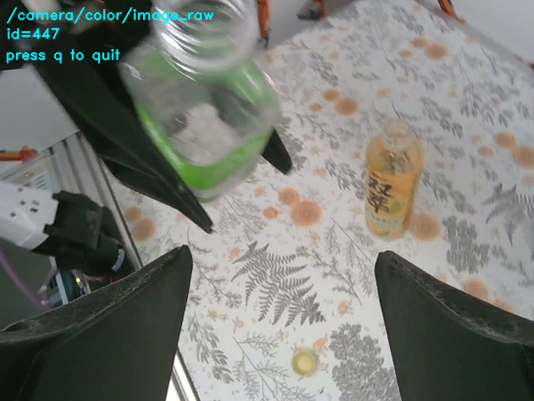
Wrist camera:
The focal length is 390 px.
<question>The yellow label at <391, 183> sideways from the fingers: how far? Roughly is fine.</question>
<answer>114 mm right</answer>
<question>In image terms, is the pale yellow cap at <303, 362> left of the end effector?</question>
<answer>nope</answer>
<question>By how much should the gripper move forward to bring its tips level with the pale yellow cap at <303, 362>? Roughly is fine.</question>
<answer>approximately 85 mm</answer>
